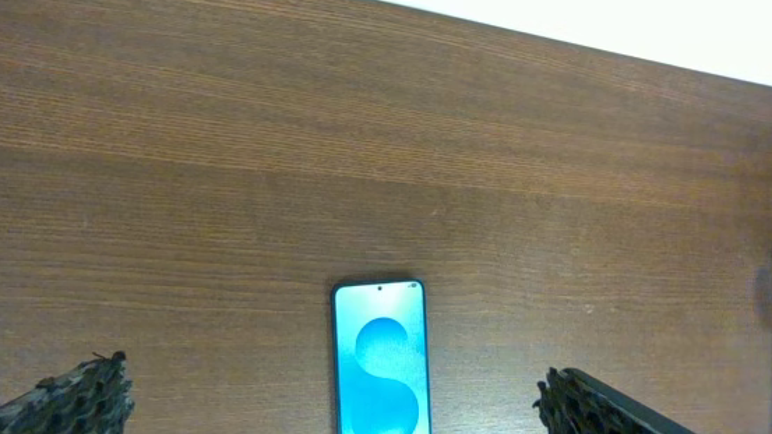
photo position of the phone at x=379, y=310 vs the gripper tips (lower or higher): Higher.
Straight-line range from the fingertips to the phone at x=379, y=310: 25.7 cm.
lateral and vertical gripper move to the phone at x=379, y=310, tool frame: 2.7 cm right and 13.8 cm down.
